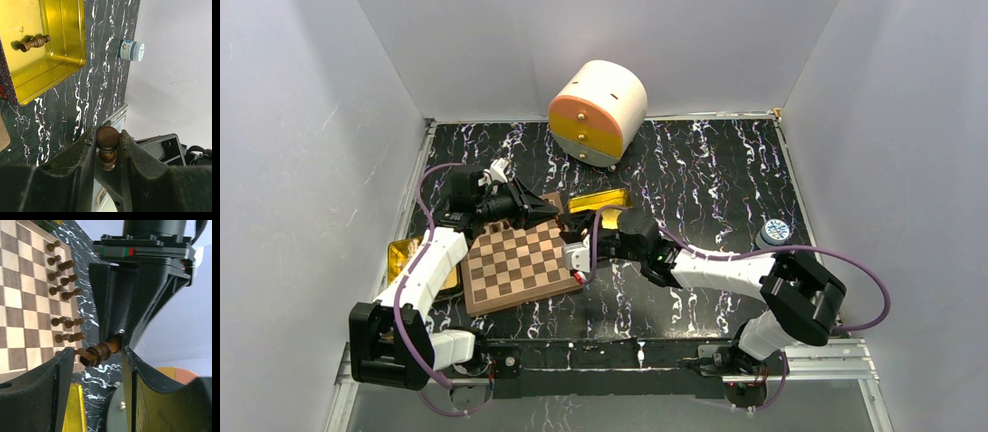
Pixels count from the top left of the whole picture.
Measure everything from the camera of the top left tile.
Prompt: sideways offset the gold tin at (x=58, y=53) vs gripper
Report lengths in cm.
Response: 9.4 cm to the left

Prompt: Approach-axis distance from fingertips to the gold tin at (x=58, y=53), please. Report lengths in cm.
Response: 22.8 cm

